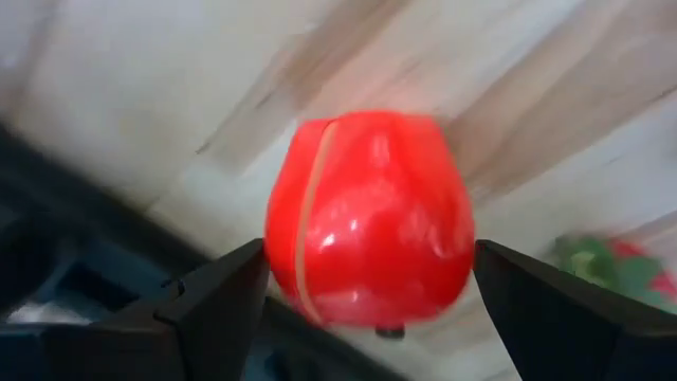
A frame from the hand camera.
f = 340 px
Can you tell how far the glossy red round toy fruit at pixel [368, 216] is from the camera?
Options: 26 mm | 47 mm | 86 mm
86 mm

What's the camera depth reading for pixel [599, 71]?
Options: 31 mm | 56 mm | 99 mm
99 mm

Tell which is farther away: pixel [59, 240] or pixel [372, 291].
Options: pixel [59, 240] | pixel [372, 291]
pixel [59, 240]

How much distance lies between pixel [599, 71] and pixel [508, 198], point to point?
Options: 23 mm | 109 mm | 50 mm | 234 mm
50 mm

